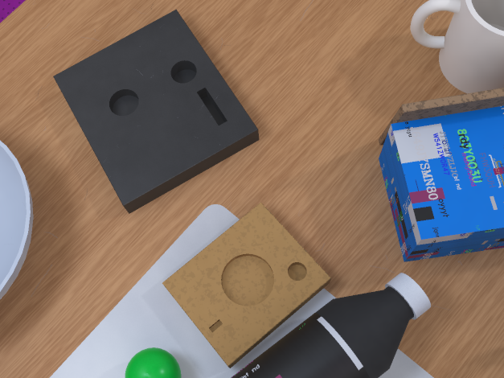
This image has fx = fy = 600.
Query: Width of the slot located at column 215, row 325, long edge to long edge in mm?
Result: 4 mm
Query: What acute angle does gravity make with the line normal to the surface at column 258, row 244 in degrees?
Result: 0°
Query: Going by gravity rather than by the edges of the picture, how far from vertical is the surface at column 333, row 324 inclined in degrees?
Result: 62°
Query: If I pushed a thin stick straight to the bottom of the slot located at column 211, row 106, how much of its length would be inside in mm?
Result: 15 mm
